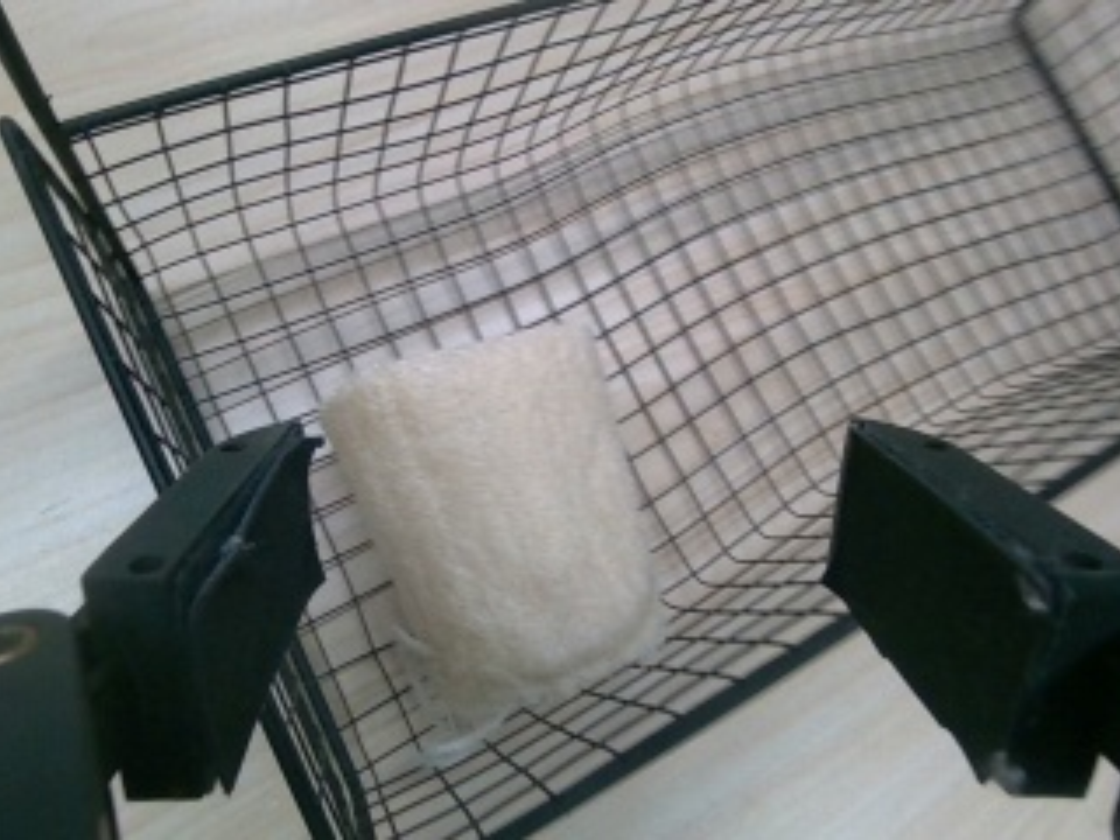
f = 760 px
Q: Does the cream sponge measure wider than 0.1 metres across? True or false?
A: false
